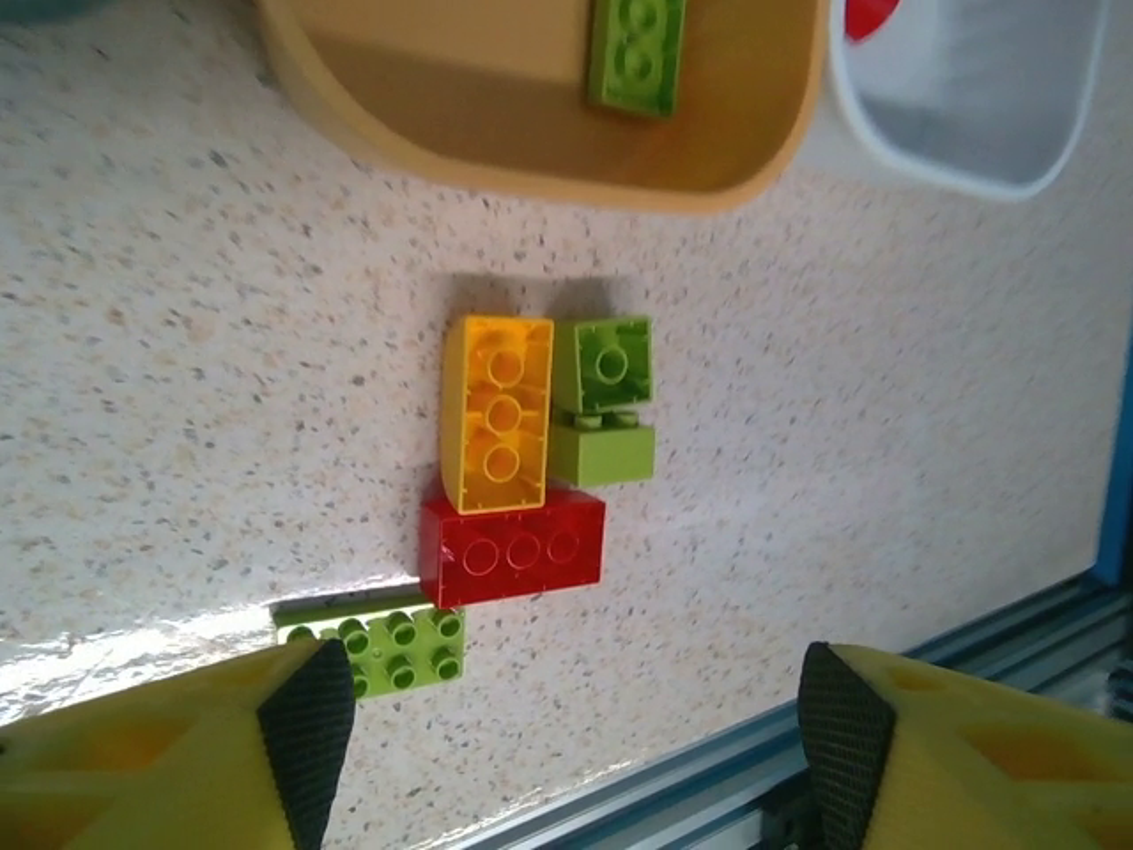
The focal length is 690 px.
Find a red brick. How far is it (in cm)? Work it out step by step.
Pixel: (514, 548)
Opposite edges: (420, 554), (601, 540)
Size in the image = sqrt((601 - 420)^2 + (554 - 540)^2) = 182 px
Real size: about 6.5 cm
Distance = focal length * real size / size in the image = 690 * 6.5 / 182 = 24.6 cm
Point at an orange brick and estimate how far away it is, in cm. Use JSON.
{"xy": [496, 413], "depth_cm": 22.8}
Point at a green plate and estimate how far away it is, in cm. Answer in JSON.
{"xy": [399, 643], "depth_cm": 23.0}
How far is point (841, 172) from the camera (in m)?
0.304
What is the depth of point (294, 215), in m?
0.204
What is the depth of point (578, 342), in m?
0.233
